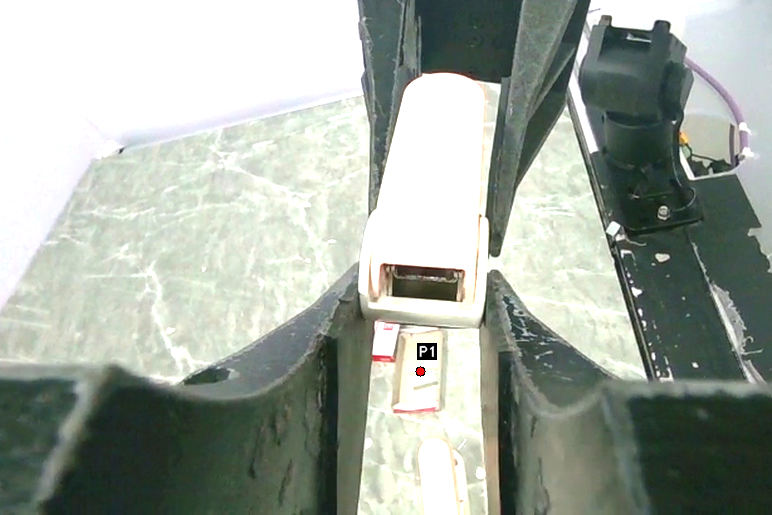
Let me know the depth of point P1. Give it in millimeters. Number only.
459
